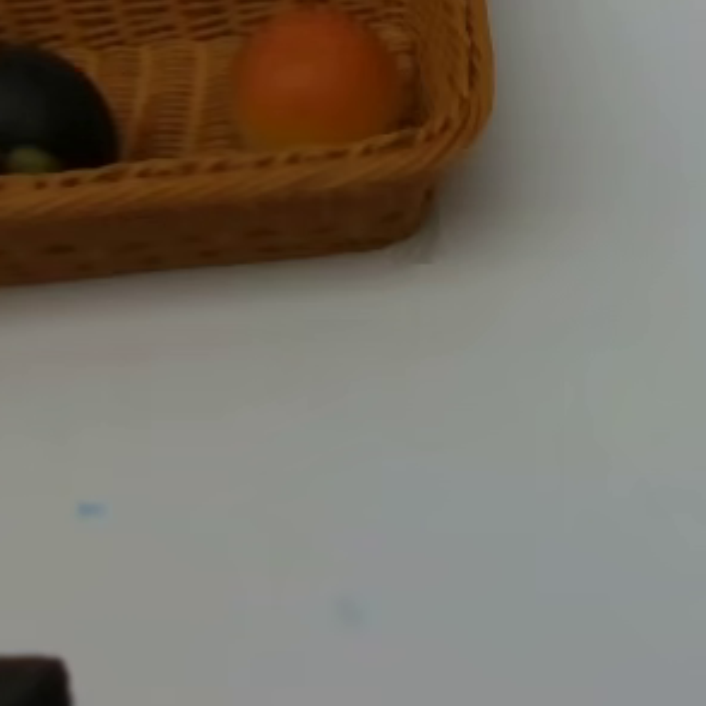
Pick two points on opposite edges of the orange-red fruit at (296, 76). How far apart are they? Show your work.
Physical size: about 6.3 cm
Opposite edges: (234, 82), (397, 68)
Apparent size = sqrt((397 - 234)^2 + (82 - 68)^2) = 164 px
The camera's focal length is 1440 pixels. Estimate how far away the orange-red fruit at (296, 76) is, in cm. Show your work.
Depth = focal length * physical size / apparent size = 1440 * 6.3 / 164 = 55.3 cm
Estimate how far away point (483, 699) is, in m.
0.42
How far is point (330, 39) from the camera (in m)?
0.55
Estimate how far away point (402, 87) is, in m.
0.58
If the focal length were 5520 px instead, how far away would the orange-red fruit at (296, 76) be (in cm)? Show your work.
Depth = focal length * physical size / apparent size = 5520 * 6.3 / 164 = 212.0 cm
